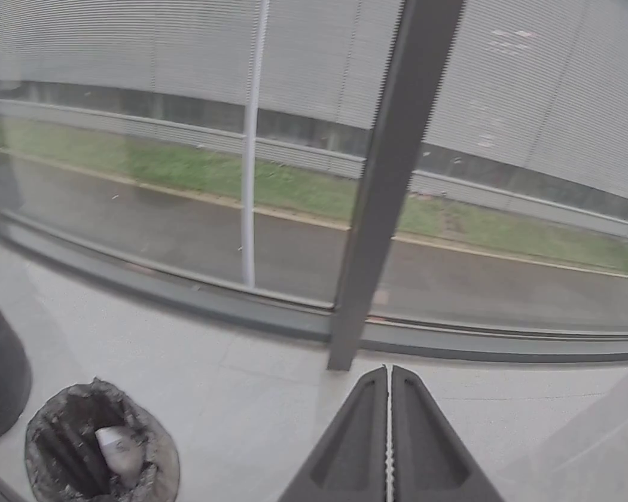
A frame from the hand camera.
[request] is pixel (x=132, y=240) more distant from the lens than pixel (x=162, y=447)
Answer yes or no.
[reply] yes
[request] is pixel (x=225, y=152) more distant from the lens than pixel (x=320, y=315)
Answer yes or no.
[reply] no
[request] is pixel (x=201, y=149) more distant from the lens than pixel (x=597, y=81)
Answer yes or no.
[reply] yes
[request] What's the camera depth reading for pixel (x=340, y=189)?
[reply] 26.6 inches
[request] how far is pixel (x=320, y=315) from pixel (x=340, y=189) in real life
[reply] 15.2 inches
